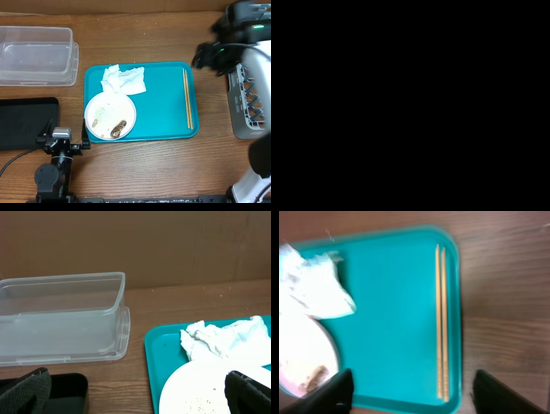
Question: Need the farther of the spot at pixel column 270, row 273 and the plate @ column 205, row 391 from the camera.
Answer: The spot at pixel column 270, row 273.

Question: Please report the distance between the lens and the spot at pixel column 232, row 389.
Answer: Approx. 8.7 cm.

Question: Say the depth of the spot at pixel column 191, row 269.
Answer: Approx. 58.7 cm.

Question: How far into the scene is the spot at pixel column 5, row 334, counting from the camera?
Answer: Approx. 32.2 cm.

Question: Taking depth into account, what's the distance between the plate @ column 205, row 391 and the spot at pixel column 232, row 389?
Answer: Approx. 18.6 cm.

Question: Distance of the spot at pixel column 141, row 404 from the lens?
Answer: Approx. 25.6 cm.

Question: How far from the camera would you say the spot at pixel column 240, row 351 is?
Answer: Approx. 30.6 cm.

Question: Say the depth of the spot at pixel column 222, row 262.
Answer: Approx. 57.5 cm.

